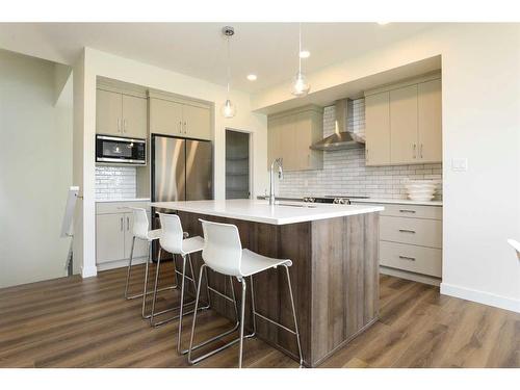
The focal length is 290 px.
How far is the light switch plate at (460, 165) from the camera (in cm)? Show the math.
Opposite edges: (451, 164), (467, 164)
True span ≈ 15.8 cm
Span in the image = 467 - 451 = 16 px
Depth = focal length · true span / span in the image = 290 · 15.8 / 16 = 286.4 cm
